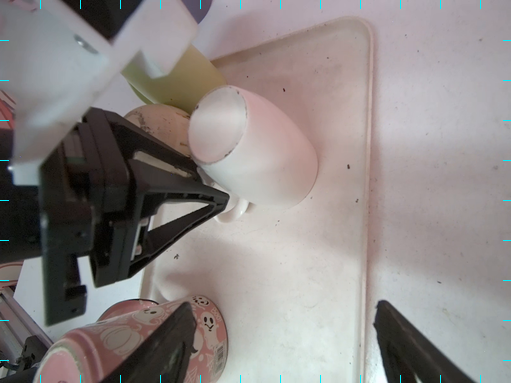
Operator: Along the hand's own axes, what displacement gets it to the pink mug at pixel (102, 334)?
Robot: To bring the fingertips to the pink mug at pixel (102, 334), the gripper must move 123 millimetres to the left, 64 millimetres down and 31 millimetres forward.
